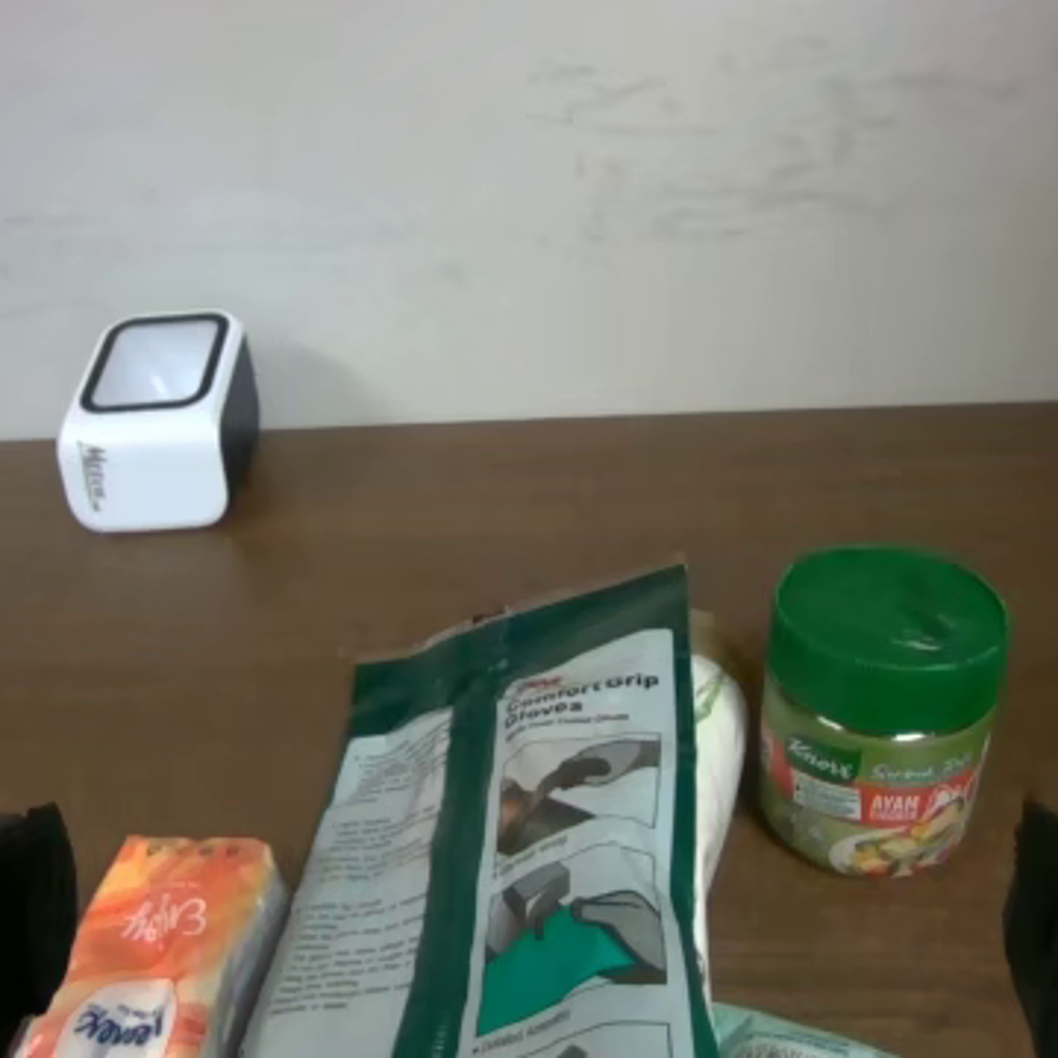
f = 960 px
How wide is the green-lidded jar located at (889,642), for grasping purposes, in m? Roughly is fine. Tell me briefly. Probably around 0.06 m.
